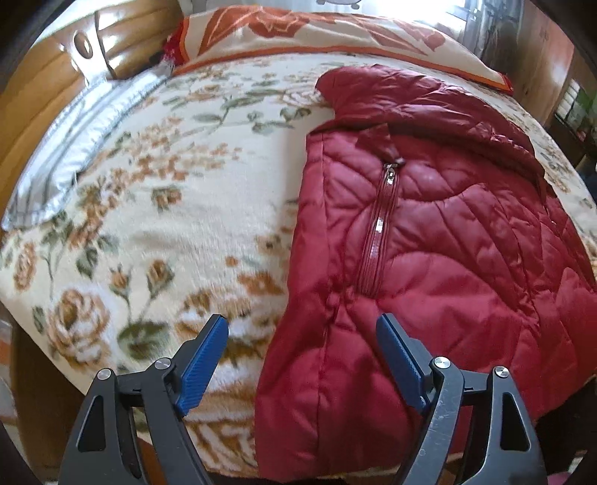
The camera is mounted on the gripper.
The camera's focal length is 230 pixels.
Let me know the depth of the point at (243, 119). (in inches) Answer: 13 in
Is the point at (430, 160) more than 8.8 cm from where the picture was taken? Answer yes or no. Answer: Yes
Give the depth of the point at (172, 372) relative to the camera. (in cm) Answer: 7 cm
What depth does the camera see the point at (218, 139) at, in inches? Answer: 12 in
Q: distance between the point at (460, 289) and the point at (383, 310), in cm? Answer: 7 cm
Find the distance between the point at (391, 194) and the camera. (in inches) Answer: 8 in
